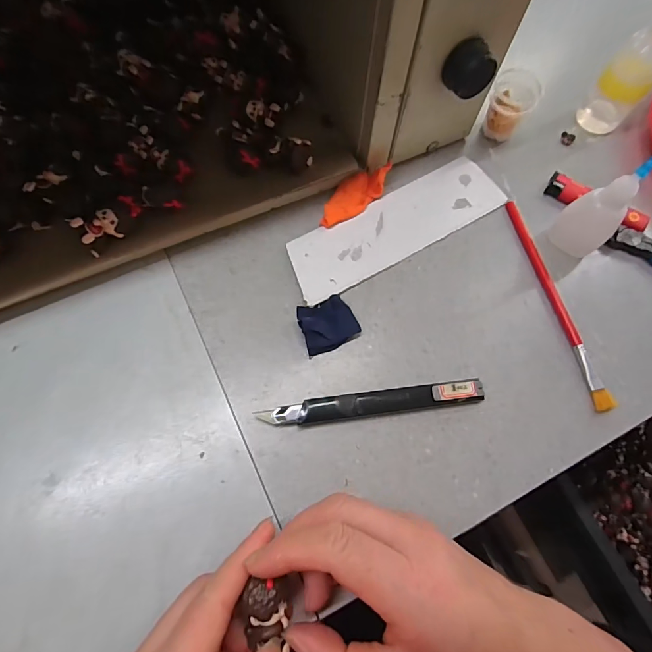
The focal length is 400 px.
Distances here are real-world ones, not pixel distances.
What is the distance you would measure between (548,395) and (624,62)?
0.272 m

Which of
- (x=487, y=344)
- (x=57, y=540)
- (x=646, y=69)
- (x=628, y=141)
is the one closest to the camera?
(x=57, y=540)

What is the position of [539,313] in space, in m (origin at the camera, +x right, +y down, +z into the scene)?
(0.158, -0.009, 0.297)

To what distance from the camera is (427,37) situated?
0.240 m

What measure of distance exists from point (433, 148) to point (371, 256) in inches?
4.66

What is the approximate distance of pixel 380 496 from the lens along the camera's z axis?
9.62 inches

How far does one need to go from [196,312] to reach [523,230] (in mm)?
257

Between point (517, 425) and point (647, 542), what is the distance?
611mm

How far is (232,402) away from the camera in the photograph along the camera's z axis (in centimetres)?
26.0

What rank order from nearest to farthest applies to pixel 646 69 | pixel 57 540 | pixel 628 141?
pixel 57 540 → pixel 646 69 → pixel 628 141

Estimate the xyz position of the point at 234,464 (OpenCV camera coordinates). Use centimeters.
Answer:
(-5.6, 8.5, 24.7)

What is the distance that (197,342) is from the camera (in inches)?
10.79

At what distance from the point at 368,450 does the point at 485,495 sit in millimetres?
76

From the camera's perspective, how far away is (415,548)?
0.183 m

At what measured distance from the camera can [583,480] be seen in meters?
0.663

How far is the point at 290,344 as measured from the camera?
276 mm

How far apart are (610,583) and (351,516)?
0.613 m

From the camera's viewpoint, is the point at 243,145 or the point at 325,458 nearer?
the point at 325,458

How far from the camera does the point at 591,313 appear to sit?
0.981ft

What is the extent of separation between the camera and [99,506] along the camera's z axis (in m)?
0.238

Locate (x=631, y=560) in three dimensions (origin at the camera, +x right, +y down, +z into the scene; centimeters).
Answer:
(49.3, 37.7, 64.8)

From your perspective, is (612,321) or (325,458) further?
(612,321)

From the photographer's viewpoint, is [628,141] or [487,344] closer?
[487,344]
